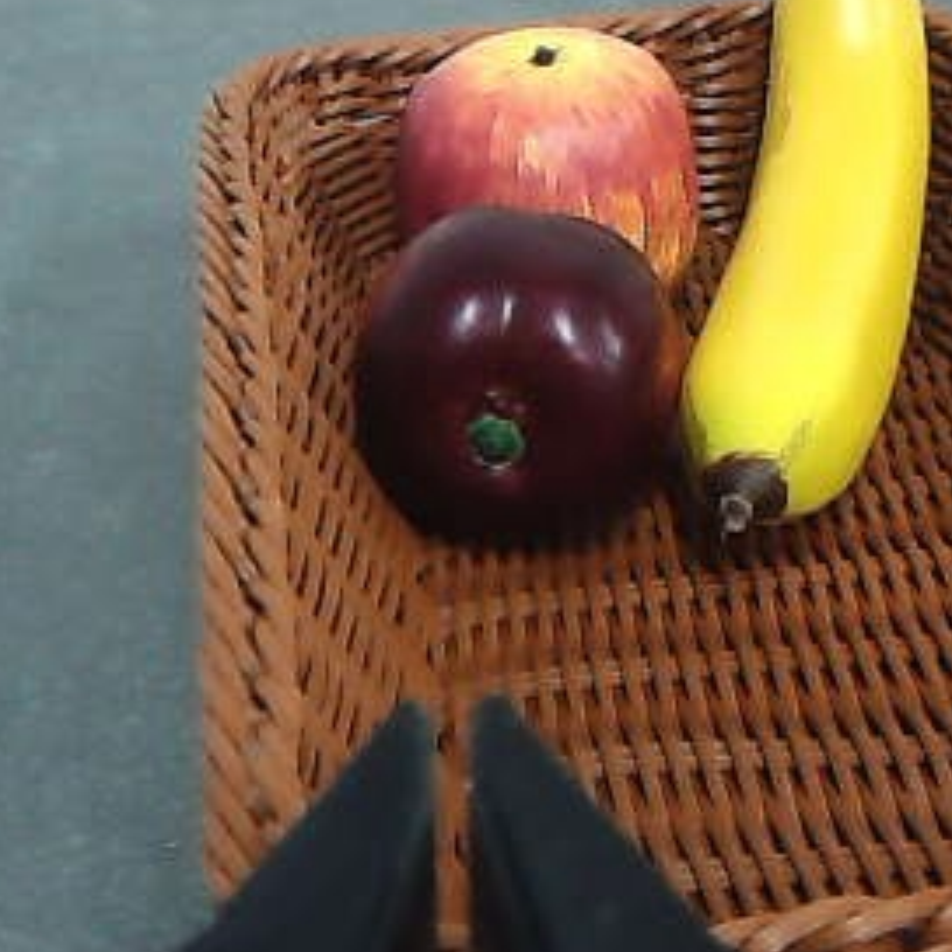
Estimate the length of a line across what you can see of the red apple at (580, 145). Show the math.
Real span: about 6.7 cm
Endpoints: (403, 111), (695, 168)
Span in pixels = sqrt((695 - 403)^2 + (168 - 111)^2) = 298 px
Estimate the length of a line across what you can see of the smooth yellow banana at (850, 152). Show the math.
Real span: about 3.8 cm
Endpoints: (761, 136), (930, 168)
Span in pixels = sqrt((930 - 761)^2 + (168 - 136)^2) = 172 px
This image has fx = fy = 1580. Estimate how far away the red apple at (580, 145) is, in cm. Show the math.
Depth = focal length * real span / span in pixels = 1580 * 6.7 / 298 = 35.5 cm
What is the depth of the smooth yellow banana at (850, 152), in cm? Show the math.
Depth = focal length * real span / span in pixels = 1580 * 3.8 / 172 = 34.9 cm
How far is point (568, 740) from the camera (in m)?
0.274
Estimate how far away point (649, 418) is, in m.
0.295
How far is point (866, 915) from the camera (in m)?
0.179
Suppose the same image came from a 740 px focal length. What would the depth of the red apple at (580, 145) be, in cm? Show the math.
Depth = focal length * real span / span in pixels = 740 * 6.7 / 298 = 16.6 cm
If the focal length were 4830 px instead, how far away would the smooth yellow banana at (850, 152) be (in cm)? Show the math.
Depth = focal length * real span / span in pixels = 4830 * 3.8 / 172 = 106.7 cm
